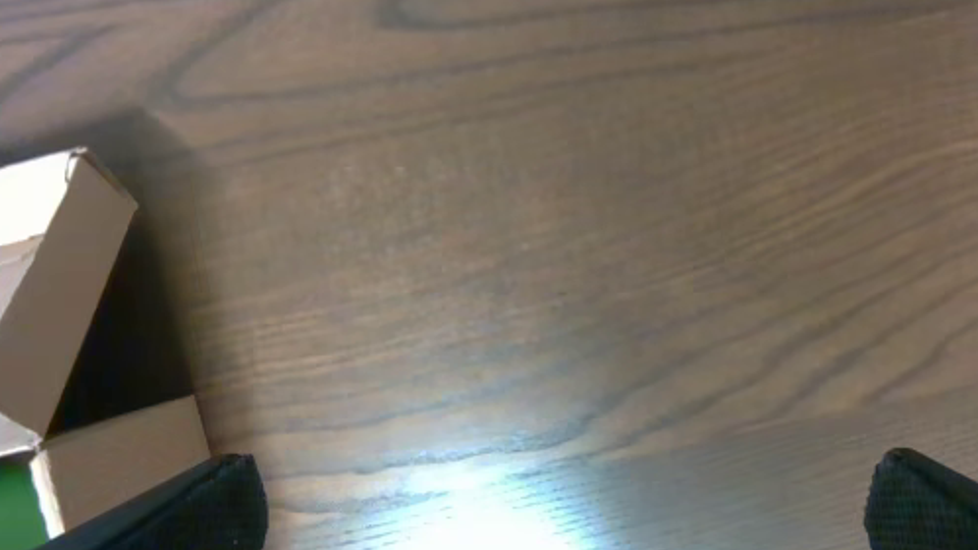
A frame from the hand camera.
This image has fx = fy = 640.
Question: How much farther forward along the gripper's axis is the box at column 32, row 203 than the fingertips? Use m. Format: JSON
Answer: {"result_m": 0.219}

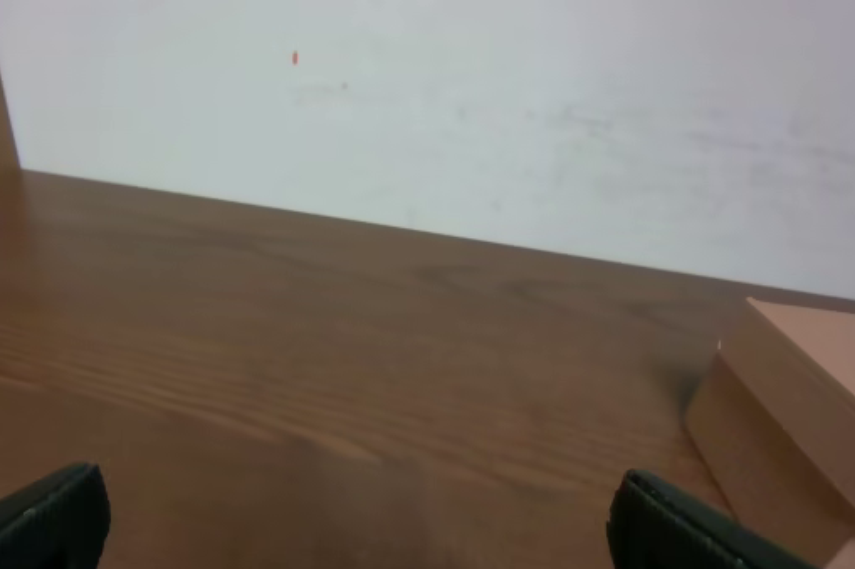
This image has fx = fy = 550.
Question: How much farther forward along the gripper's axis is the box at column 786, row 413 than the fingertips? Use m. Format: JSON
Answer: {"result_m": 0.155}

